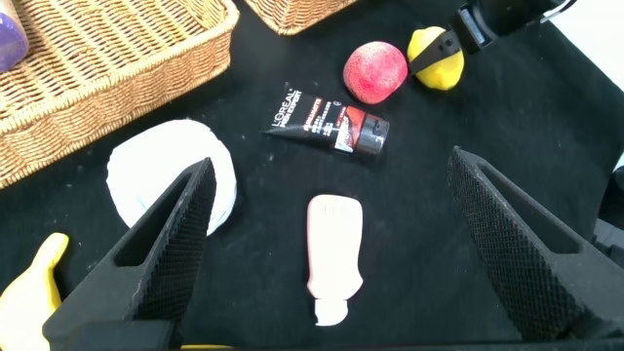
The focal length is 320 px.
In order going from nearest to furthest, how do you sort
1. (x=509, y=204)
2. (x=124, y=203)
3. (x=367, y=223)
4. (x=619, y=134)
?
(x=509, y=204) < (x=124, y=203) < (x=367, y=223) < (x=619, y=134)

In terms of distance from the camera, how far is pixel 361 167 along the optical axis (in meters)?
0.362

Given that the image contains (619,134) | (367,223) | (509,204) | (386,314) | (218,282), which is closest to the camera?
(509,204)

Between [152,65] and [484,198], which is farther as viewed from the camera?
[152,65]

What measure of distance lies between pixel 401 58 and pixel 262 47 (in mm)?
164

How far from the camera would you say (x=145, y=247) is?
82 millimetres

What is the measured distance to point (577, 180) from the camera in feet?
1.537

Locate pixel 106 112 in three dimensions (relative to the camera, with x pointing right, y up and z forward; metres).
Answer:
(-0.170, 0.053, 0.268)

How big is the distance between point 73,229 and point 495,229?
0.963ft

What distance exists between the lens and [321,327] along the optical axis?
0.282 m

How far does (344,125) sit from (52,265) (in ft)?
0.902

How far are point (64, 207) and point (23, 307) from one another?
0.080m

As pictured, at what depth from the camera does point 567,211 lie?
1.435 feet

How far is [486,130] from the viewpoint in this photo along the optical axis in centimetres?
44.9

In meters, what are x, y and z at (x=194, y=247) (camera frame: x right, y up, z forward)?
(-0.035, -0.023, 0.100)

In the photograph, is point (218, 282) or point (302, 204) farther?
point (302, 204)

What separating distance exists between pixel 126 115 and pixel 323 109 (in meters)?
0.193

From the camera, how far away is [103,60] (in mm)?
307

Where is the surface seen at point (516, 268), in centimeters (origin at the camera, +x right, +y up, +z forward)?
(5.6, -2.5, 8.3)

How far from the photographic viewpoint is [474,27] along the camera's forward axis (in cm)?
33.9

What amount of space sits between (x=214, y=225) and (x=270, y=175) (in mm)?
78

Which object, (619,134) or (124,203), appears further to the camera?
(619,134)

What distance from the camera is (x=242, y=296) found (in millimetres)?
272
